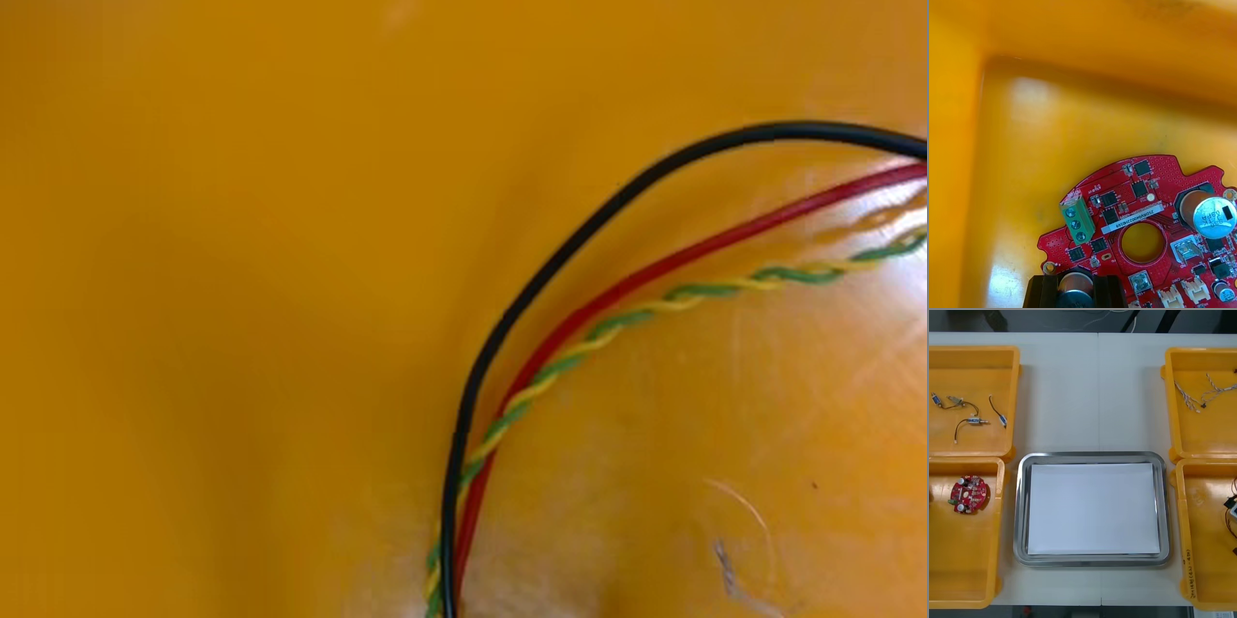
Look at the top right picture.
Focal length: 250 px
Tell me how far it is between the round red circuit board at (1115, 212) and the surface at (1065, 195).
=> About 24 mm
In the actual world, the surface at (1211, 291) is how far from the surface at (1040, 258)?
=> About 83 mm
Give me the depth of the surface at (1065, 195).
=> About 111 mm
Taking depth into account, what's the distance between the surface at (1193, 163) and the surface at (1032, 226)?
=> About 77 mm
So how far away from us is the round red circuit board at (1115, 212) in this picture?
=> About 113 mm
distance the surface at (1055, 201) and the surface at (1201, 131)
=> About 70 mm
